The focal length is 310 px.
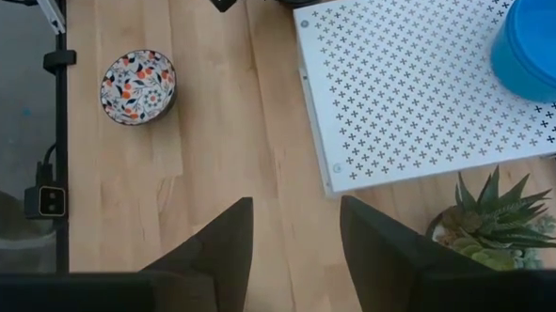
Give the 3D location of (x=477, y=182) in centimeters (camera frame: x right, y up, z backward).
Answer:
(27.4, -3.7, -42.4)

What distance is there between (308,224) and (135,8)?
48.6cm

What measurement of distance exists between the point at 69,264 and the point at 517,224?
1.936 feet

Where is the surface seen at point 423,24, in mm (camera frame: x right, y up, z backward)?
(161, 145, -339)

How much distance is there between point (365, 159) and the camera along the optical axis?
0.315 metres

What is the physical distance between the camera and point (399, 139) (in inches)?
12.42

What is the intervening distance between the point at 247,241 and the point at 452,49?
342mm

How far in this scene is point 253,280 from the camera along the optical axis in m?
0.429

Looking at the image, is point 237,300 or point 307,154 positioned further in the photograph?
point 307,154

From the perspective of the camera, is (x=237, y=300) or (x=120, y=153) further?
(x=120, y=153)

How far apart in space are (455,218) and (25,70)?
0.723 m

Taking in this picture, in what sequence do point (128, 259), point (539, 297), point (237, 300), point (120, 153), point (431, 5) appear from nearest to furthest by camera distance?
point (539, 297)
point (237, 300)
point (431, 5)
point (128, 259)
point (120, 153)

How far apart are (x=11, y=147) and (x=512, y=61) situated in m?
0.716

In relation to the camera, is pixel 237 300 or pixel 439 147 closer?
pixel 237 300

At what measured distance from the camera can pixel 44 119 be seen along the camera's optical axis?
51.3cm

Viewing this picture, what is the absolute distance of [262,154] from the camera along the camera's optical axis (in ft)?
1.526

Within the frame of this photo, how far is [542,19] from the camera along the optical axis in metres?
0.312

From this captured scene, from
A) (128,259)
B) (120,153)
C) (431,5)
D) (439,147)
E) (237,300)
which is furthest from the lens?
(120,153)

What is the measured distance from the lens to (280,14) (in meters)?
0.512

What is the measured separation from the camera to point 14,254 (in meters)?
0.468

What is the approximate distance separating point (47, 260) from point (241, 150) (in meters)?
0.348

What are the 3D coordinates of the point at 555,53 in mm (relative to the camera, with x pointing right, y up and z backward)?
(273, 101, -306)

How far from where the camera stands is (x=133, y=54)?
460 mm
